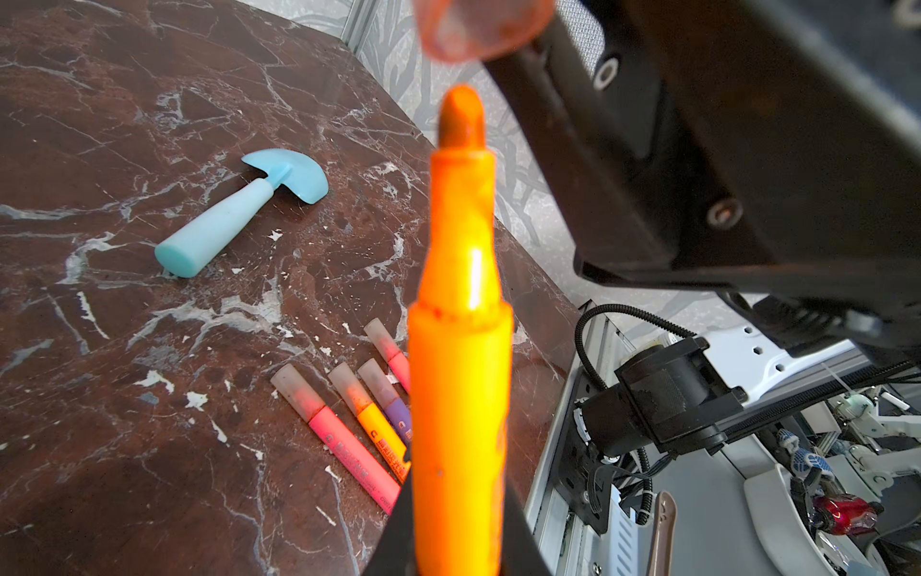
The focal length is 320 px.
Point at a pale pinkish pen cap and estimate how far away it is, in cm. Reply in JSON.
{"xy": [289, 382], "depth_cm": 21.0}
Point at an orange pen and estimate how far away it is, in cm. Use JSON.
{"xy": [458, 313], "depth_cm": 4.7}
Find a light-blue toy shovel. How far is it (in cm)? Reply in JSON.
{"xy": [187, 250], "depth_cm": 20.8}
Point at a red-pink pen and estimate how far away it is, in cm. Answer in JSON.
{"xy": [369, 473], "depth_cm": 20.7}
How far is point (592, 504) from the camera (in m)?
0.31
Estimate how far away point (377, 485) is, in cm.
20.7
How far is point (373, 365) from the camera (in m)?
0.25
